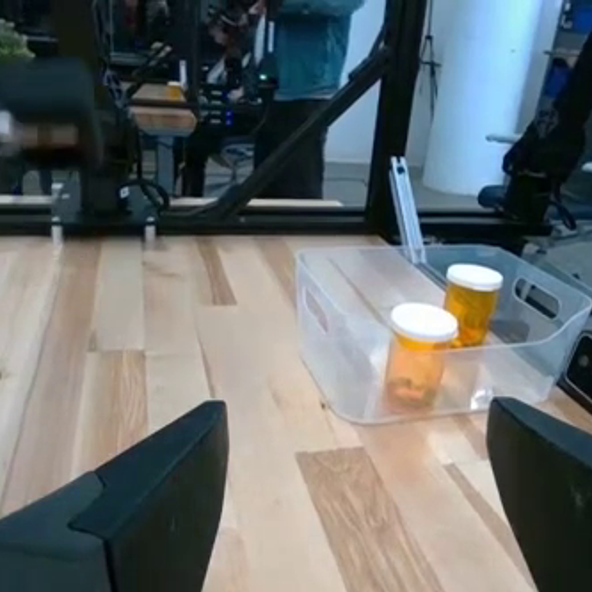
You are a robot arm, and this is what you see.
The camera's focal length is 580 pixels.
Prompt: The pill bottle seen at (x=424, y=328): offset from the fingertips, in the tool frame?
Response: Measured from the fingertips in the end effector's frame, the pill bottle seen at (x=424, y=328) lies 63 mm right, 77 mm down and 264 mm forward.

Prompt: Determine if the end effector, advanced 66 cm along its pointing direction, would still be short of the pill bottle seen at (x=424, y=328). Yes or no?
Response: no

